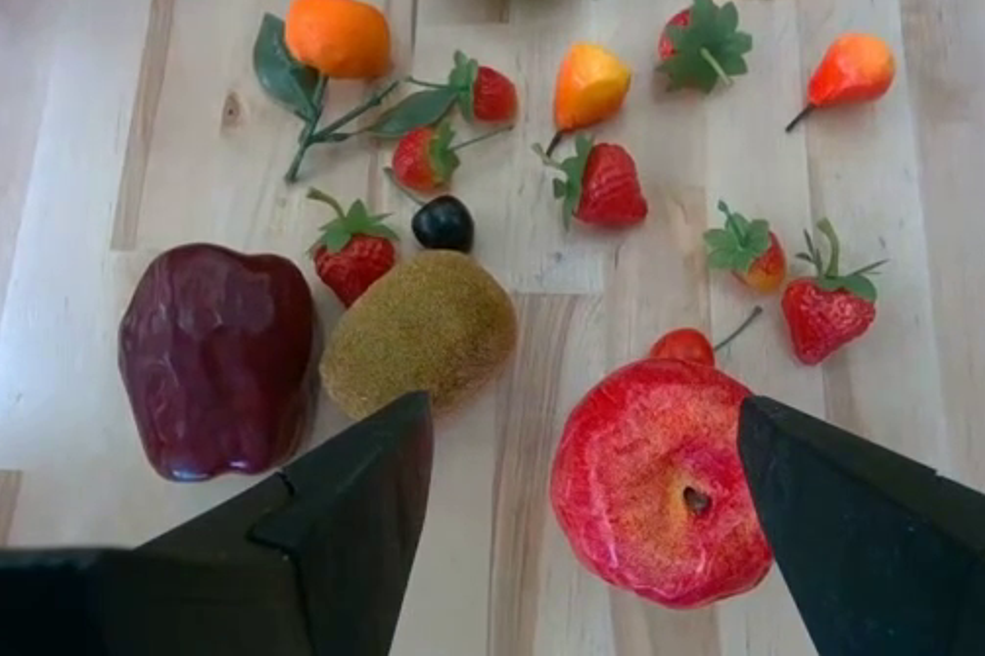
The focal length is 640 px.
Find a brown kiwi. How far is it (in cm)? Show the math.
Pixel: (420, 329)
Edge pixels: (340, 406), (494, 279)
Size in the image = √((494 - 340)² + (406 - 279)²) = 200 px
Real size ≈ 6.8 cm
Distance from the camera = focal length × real size / size in the image = 640 × 6.8 / 200 = 21.8 cm
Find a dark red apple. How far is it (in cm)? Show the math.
Pixel: (218, 359)
Edge pixels: (216, 245), (216, 474)
Size in the image = 474 - 245 = 229 px
Real size ≈ 7.7 cm
Distance from the camera = focal length × real size / size in the image = 640 × 7.7 / 229 = 21.5 cm
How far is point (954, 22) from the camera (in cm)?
28.0
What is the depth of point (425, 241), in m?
0.256
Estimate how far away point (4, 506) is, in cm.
25.7
